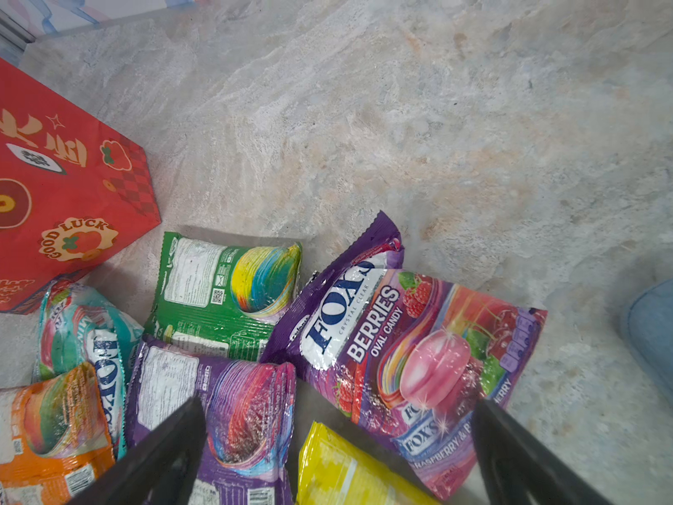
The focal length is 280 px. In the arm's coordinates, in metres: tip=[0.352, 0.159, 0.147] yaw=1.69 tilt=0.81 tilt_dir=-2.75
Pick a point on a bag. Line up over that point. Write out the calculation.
Bag: pixel (404, 346)
Where the gripper would land: (377, 381)
Gap right in the picture ≈ 0.019 m
Gap up in the picture ≈ 0.020 m
Picture right, in the arm's axes = (cos(yaw), sin(yaw)) = (cos(1.69), sin(1.69)) = (-0.119, 0.993)
Picture up, in the arm's axes = (-sin(yaw), cos(yaw)) = (-0.993, -0.119)
Move = gap right * picture right + gap up * picture up = 0.019 * (-0.119, 0.993) + 0.020 * (-0.993, -0.119) = (-0.022, 0.016) m
New position = tip + move = (0.352, 0.159) + (-0.022, 0.016) = (0.330, 0.175) m
Distance to move = sqrt((-0.022)^2 + 0.016^2) = 0.027 m
Lined up already (within 0.02 m)? 0.027 >= 0.02, so no
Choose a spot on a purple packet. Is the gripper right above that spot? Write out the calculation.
Purple packet: pixel (245, 392)
Where the gripper would land: (377, 381)
Gap right in the picture ≈ -0.092 m
Gap up in the picture ≈ -0.007 m
Picture right, in the arm's axes = (cos(yaw), sin(yaw)) = (cos(1.69), sin(1.69)) = (-0.119, 0.993)
Picture up, in the arm's axes = (-sin(yaw), cos(yaw)) = (-0.993, -0.119)
Move = gap right * picture right + gap up * picture up = -0.092 * (-0.119, 0.993) + (-0.007) * (-0.993, -0.119) = (0.018, -0.091) m
New position = tip + move = (0.352, 0.159) + (0.018, -0.091) = (0.370, 0.068) m
Distance to move = sqrt(0.018^2 + (-0.091)^2) = 0.093 m
Lined up (within 0.02 m)? 0.093 >= 0.02, so no
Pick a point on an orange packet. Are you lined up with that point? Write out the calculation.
Orange packet: pixel (37, 437)
Where the gripper would land: (377, 381)
Gap right in the picture ≈ -0.282 m
Gap up in the picture ≈ -0.045 m
Picture right, in the arm's axes = (cos(yaw), sin(yaw)) = (cos(1.69), sin(1.69)) = (-0.119, 0.993)
Picture up, in the arm's axes = (-sin(yaw), cos(yaw)) = (-0.993, -0.119)
Move = gap right * picture right + gap up * picture up = -0.282 * (-0.119, 0.993) + (-0.045) * (-0.993, -0.119) = (0.078, -0.275) m
New position = tip + move = (0.352, 0.159) + (0.078, -0.275) = (0.430, -0.116) m
Distance to move = sqrt(0.078^2 + (-0.275)^2) = 0.286 m
Lined up (within 0.02 m)? 0.286 >= 0.02, so no
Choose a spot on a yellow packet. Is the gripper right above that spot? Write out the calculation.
Yellow packet: pixel (343, 476)
Where the gripper would land: (377, 381)
Gap right in the picture ≈ -0.025 m
Gap up in the picture ≈ -0.052 m
Picture right, in the arm's axes = (cos(yaw), sin(yaw)) = (cos(1.69), sin(1.69)) = (-0.119, 0.993)
Picture up, in the arm's axes = (-sin(yaw), cos(yaw)) = (-0.993, -0.119)
Move = gap right * picture right + gap up * picture up = -0.025 * (-0.119, 0.993) + (-0.052) * (-0.993, -0.119) = (0.055, -0.019) m
New position = tip + move = (0.352, 0.159) + (0.055, -0.019) = (0.407, 0.140) m
Distance to move = sqrt(0.055^2 + (-0.019)^2) = 0.058 m
Lined up (within 0.02 m)? 0.058 >= 0.02, so no
